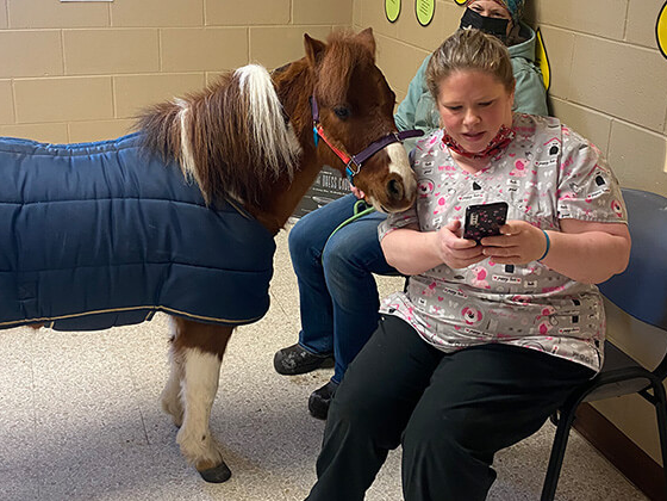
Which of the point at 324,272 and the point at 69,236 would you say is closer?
the point at 69,236

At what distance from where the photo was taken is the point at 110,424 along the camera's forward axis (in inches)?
87.1

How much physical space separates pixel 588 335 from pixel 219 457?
3.43 feet

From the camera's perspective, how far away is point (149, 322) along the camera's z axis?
2839mm

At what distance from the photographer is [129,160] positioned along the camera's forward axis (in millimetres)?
1795

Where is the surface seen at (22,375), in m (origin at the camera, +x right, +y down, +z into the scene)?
(-1.03, 0.41, 2.45)

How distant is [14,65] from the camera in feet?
11.7

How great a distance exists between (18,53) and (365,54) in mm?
2492

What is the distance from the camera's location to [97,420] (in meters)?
2.23

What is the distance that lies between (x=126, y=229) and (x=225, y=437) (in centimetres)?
77

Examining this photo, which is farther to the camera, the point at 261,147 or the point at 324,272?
the point at 324,272

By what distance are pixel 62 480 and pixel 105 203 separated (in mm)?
788

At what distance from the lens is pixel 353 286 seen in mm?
2074

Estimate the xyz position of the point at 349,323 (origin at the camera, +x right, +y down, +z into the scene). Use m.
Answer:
(0.05, 0.21, 2.12)

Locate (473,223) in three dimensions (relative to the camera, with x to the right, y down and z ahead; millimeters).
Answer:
(248, -48, 1310)

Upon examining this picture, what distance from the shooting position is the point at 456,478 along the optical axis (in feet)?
4.54

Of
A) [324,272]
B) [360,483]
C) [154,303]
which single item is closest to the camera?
[360,483]

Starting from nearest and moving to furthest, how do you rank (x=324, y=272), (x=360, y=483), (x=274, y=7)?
1. (x=360, y=483)
2. (x=324, y=272)
3. (x=274, y=7)

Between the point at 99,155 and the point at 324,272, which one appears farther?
the point at 324,272

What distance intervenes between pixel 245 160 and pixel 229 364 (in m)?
1.00

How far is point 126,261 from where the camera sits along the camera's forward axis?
172 centimetres

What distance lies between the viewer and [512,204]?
1.45m

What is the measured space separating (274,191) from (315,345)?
0.77 metres
